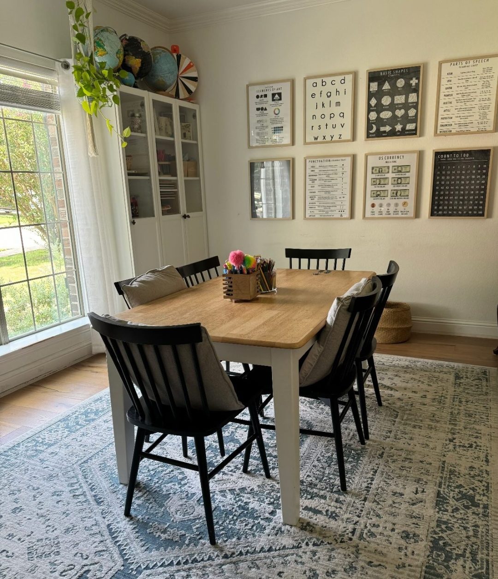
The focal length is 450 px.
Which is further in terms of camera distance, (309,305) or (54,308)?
(54,308)

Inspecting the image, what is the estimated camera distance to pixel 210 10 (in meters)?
4.03

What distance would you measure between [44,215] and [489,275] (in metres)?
3.57

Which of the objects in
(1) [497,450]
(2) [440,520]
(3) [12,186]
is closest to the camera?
(2) [440,520]

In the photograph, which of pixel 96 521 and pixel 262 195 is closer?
pixel 96 521

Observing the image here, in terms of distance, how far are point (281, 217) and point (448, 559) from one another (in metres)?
3.20

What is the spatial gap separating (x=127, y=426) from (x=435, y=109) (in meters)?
3.30

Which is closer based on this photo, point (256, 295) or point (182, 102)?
point (256, 295)

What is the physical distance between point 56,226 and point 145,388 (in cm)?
233

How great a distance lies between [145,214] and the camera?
376cm

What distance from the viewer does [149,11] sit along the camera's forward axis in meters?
3.96

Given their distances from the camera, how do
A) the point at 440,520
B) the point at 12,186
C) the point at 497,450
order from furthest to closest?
the point at 12,186 > the point at 497,450 > the point at 440,520

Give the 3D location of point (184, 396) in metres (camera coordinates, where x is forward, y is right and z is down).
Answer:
(1.53, -0.22, 0.37)

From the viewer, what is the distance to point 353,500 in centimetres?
186

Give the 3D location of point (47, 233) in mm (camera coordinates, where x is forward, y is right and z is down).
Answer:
(3434, -1554, -430)

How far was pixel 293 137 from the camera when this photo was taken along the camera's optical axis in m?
4.06

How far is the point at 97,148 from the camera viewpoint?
3369mm

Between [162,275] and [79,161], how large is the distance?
1.50 metres

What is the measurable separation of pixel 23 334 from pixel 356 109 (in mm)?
3227

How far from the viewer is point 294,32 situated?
389 centimetres

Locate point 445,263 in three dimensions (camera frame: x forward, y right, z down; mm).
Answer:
(3787, 1667, -223)

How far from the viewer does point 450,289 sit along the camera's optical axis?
3824mm

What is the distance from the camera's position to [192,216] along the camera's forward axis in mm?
4355
